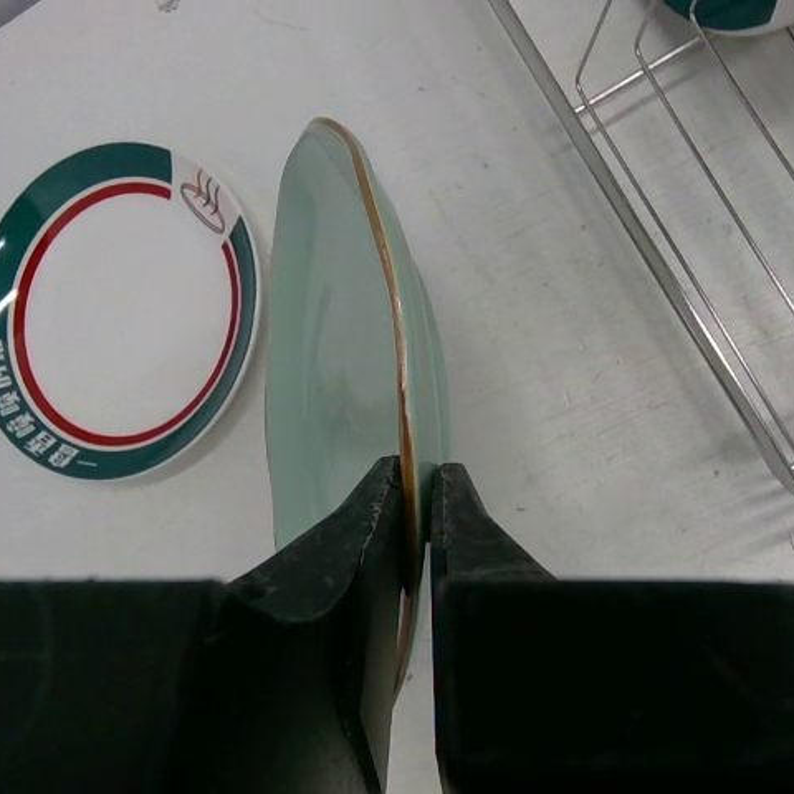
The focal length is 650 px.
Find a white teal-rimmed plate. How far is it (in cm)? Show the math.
Pixel: (114, 318)
Edges: (114, 143), (114, 478)
Apparent size = 478 - 143 = 335 px
Physical size: about 19.8 cm
Distance from the camera = focal length * physical size / apparent size = 650 * 19.8 / 335 = 38.4 cm
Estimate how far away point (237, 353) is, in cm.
36.1
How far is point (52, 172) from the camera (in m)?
0.39
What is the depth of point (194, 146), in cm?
39.4
